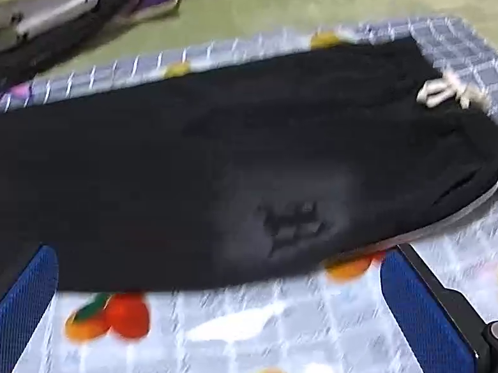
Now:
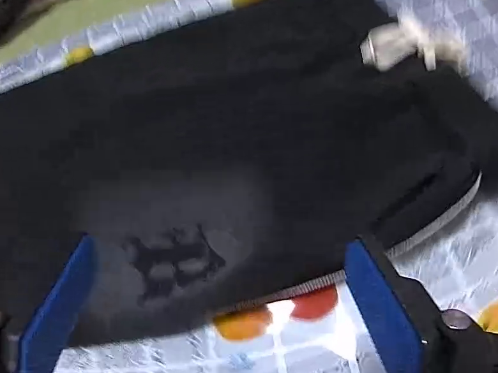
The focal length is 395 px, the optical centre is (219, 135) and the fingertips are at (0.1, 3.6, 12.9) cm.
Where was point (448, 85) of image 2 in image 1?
[478, 120]
